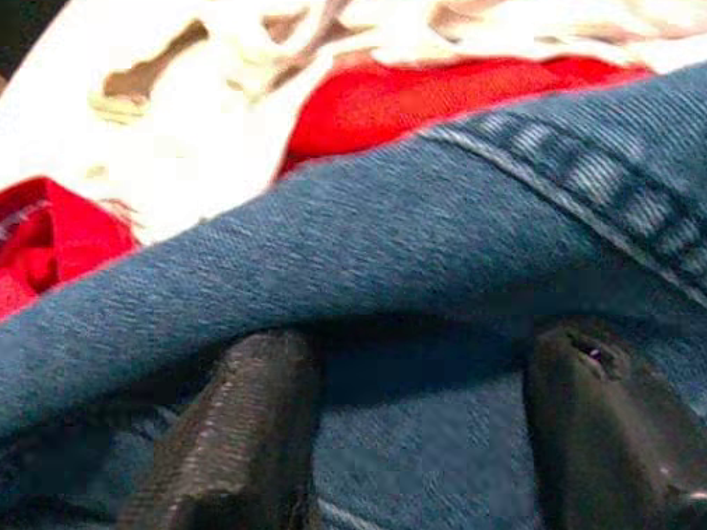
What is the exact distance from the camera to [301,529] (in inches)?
3.33

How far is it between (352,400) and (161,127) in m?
0.213

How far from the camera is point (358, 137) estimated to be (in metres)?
0.184

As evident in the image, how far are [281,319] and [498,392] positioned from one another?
0.041 meters

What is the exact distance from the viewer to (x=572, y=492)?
0.252 feet

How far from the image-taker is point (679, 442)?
0.205ft

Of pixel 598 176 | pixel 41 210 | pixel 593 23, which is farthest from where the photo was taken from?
pixel 41 210

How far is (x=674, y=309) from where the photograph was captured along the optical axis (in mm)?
86

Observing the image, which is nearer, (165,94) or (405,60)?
(405,60)

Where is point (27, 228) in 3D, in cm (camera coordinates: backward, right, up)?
(-26.5, -14.9, 1.6)

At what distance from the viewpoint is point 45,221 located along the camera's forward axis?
0.857ft

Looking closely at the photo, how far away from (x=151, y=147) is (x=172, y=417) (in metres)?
0.200

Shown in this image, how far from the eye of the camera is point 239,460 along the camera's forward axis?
0.203 ft

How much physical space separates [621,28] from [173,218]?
0.597ft

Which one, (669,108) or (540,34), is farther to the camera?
(540,34)

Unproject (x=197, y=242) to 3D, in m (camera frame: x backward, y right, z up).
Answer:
(-0.090, -0.024, 0.003)

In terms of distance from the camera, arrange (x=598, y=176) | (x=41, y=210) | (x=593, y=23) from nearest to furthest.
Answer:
(x=598, y=176)
(x=593, y=23)
(x=41, y=210)

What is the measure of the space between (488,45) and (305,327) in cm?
13.8

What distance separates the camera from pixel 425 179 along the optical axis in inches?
3.27

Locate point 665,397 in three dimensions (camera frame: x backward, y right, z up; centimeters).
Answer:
(-7.0, 4.0, -1.7)

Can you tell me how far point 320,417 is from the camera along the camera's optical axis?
102 mm

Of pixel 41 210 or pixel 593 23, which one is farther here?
pixel 41 210
